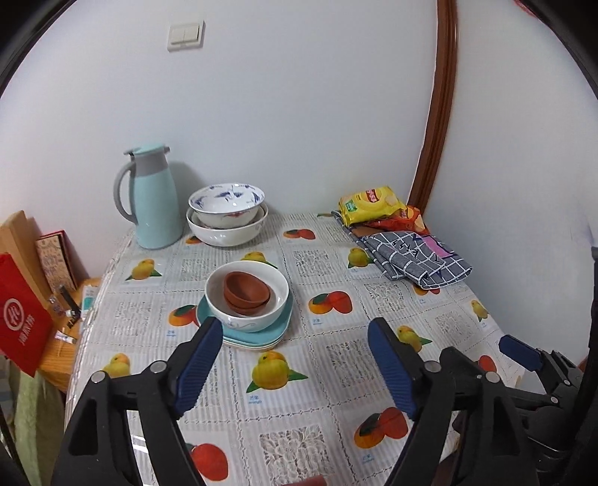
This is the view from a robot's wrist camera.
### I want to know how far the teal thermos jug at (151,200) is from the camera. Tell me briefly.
Maybe 0.419 m.

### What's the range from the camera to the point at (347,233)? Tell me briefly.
0.626 m or so.

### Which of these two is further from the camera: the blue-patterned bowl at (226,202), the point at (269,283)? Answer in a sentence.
It would be the blue-patterned bowl at (226,202).

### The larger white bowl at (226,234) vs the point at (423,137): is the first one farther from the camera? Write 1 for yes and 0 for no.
0

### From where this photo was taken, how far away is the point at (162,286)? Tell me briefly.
0.391 m from the camera.

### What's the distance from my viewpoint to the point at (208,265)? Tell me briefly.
Somewhere near 0.459 m.

